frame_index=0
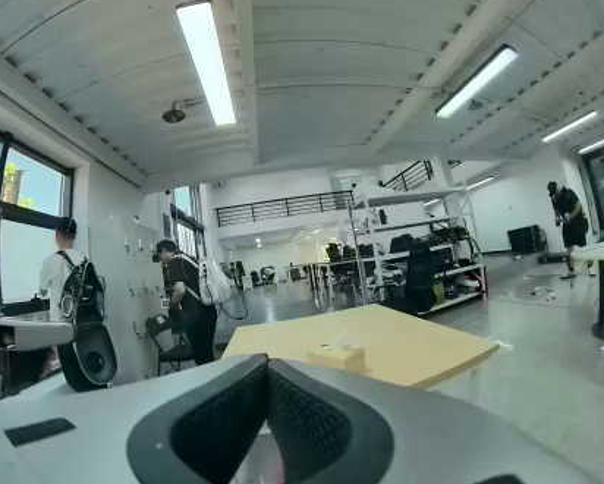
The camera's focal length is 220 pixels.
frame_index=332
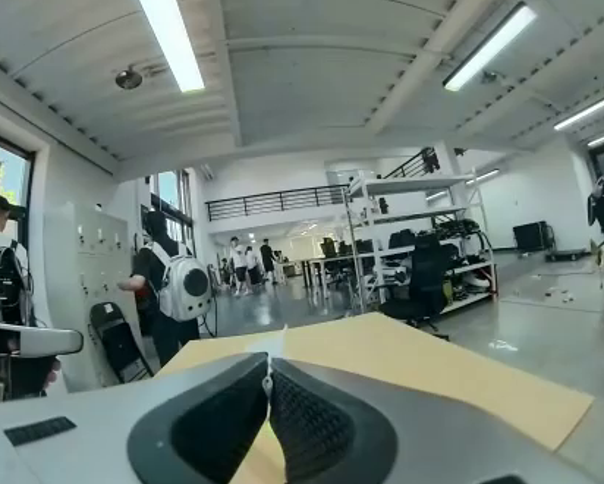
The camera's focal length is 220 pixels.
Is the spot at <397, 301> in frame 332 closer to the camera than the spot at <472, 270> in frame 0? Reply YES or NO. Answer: YES
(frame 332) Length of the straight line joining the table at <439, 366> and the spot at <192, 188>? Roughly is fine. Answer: 4.9 m
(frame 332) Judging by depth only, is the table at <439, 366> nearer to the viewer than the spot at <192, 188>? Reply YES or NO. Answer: YES
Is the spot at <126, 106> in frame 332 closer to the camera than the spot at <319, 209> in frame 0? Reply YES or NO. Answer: YES
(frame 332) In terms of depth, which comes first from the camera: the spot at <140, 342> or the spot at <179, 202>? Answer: the spot at <140, 342>
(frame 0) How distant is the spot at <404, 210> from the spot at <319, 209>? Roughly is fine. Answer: 1.8 m
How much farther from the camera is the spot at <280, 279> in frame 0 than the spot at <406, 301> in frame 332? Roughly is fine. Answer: 2.7 m
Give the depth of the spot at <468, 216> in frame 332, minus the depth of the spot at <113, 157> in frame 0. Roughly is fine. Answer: 1.1 m
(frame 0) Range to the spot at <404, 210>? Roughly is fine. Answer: 4.4 m
